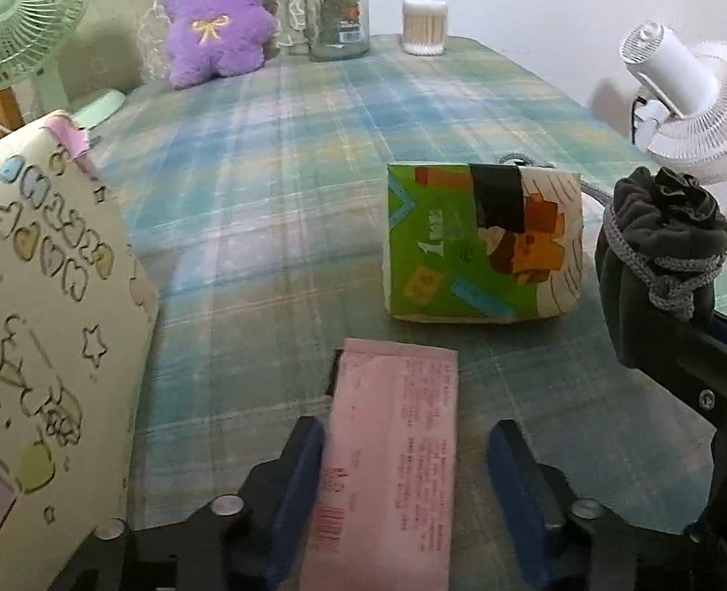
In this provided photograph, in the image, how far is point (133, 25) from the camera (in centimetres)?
43.3

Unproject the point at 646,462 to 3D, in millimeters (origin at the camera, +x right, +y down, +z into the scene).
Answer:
(96, 56, 108)

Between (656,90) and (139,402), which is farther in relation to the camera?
(656,90)

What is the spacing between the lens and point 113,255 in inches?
5.02

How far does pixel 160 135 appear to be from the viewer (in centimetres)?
32.4

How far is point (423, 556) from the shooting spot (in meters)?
0.098

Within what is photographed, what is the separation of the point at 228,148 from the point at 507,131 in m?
0.205

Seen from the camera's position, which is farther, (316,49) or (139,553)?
(316,49)

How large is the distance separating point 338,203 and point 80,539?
0.190m

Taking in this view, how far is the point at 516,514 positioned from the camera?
0.261 ft

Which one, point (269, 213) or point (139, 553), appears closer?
point (139, 553)

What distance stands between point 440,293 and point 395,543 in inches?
3.26

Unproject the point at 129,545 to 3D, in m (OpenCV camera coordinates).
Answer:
(-0.048, 0.048, 0.061)

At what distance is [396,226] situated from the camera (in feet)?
0.451

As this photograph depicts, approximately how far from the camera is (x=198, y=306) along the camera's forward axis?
0.565ft

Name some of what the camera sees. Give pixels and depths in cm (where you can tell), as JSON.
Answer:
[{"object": "purple plush", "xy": [217, 7], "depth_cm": 37.8}, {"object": "white fan", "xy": [707, 108], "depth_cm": 42.7}, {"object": "green fan", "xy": [9, 1]}, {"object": "glass jar", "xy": [338, 7]}, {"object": "flat pink pack", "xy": [385, 490], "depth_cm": 11.1}, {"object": "plaid tablecloth", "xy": [277, 175], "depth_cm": 24.4}]

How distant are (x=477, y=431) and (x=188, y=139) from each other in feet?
1.017

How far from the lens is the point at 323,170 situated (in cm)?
24.3
